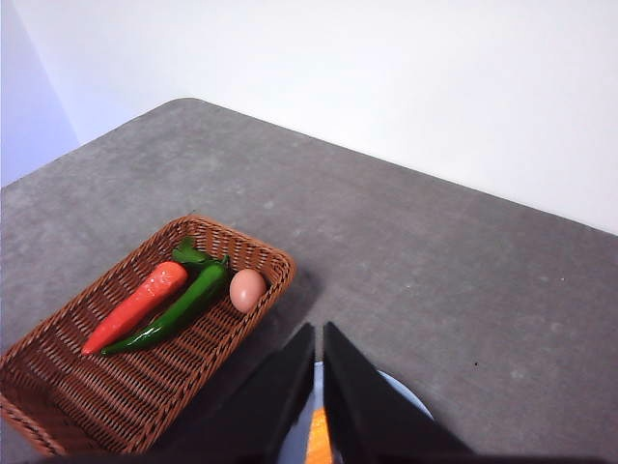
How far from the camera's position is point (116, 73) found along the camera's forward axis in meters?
1.113

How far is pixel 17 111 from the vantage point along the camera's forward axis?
1.206 m

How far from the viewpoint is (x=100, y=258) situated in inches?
24.52

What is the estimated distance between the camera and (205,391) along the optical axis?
0.462 metres

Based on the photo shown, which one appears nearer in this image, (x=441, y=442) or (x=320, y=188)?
(x=441, y=442)

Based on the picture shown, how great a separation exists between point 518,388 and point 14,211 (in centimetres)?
77.7

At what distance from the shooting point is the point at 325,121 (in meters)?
0.803

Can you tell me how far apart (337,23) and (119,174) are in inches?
17.91

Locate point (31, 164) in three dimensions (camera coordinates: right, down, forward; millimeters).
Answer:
(-836, -193, 1282)

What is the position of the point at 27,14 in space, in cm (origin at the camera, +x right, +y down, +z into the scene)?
(-80.5, -60.0, 120.5)

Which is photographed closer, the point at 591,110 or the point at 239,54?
the point at 591,110

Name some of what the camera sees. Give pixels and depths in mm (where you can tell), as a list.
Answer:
- corn (319, 449): 370 mm
- plate (404, 390)

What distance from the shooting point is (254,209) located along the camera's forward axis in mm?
689

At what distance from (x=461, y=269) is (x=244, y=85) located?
0.565m

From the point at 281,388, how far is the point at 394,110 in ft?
2.213

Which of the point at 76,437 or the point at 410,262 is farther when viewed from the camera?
the point at 410,262

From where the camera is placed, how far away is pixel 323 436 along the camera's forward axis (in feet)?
1.226

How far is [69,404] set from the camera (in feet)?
1.466
